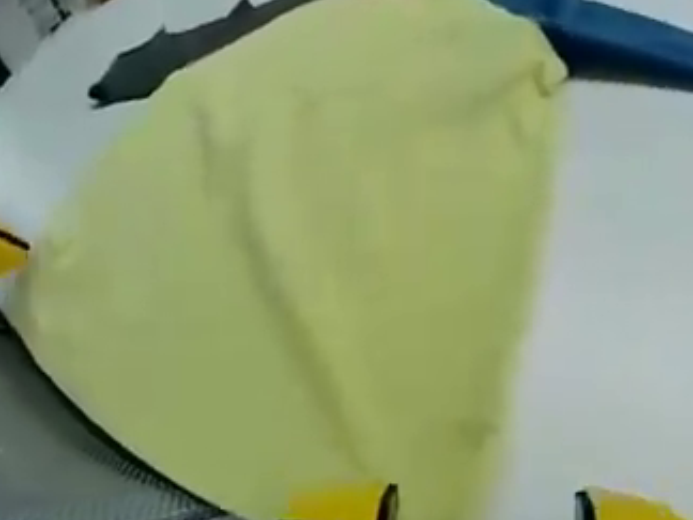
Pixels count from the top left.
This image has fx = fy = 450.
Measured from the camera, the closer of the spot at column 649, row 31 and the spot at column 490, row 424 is the spot at column 490, row 424.
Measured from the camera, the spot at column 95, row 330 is 23.6 cm away.
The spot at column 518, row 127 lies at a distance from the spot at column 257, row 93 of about 17.5 cm.
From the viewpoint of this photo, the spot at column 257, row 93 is 28.6 cm away.
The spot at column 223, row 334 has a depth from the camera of 19.4 cm.
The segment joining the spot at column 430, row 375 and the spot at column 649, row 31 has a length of 25.8 cm.
